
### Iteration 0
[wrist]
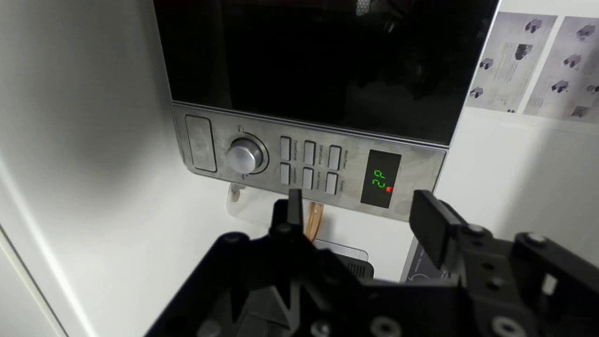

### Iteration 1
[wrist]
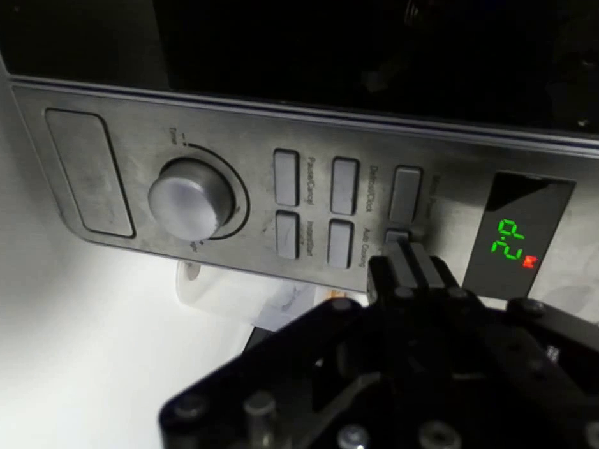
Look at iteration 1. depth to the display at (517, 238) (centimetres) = 15.9
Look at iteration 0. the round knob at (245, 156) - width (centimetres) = 3.3
